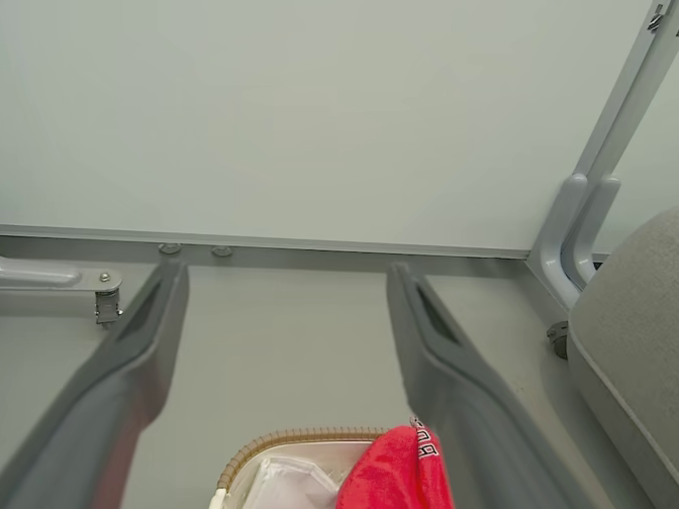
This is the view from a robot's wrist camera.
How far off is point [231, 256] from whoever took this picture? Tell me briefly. Point [231, 256] sits about 88.4cm away.
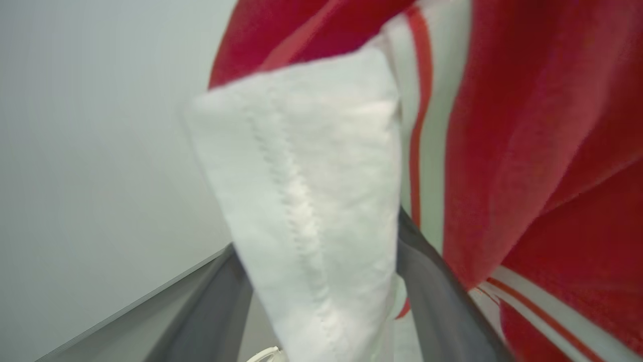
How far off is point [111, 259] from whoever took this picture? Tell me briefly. Point [111, 259] sits about 50.8cm away.
